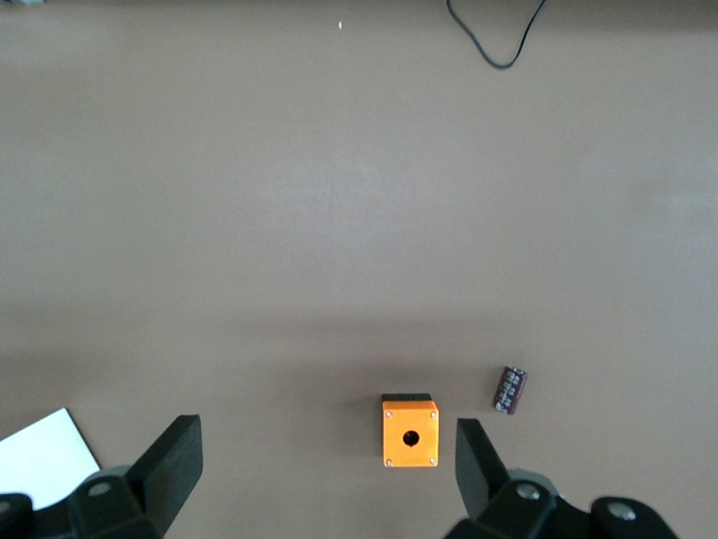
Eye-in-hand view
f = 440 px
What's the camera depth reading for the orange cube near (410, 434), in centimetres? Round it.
58 cm
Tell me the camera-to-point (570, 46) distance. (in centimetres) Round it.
60 cm
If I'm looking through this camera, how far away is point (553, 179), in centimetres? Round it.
61 cm
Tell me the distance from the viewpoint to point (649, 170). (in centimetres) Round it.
61 cm
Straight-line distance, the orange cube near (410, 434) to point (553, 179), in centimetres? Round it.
41 cm
